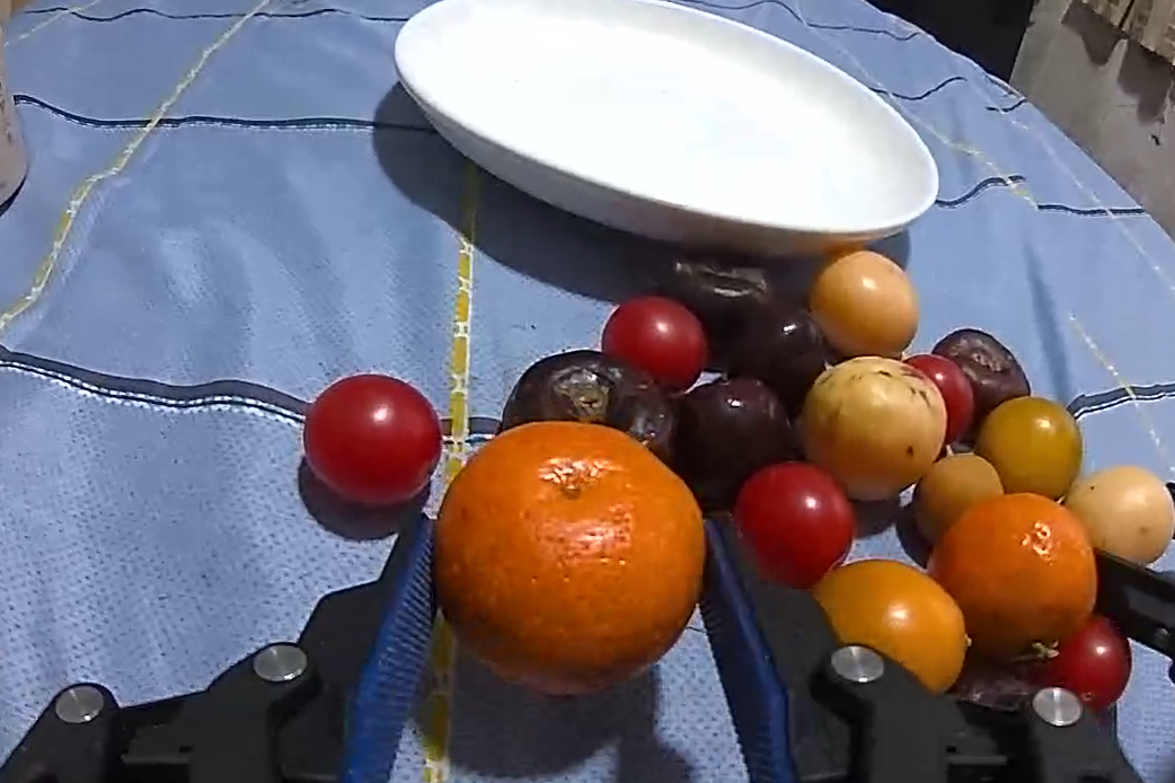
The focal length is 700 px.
object width the red tomato at <372, 439>: 1.2 inches
distance from the white plate at <654, 119> to the red tomato at <372, 439>: 9.5 inches
grip width for the orange at <566, 552>: 1.7 inches
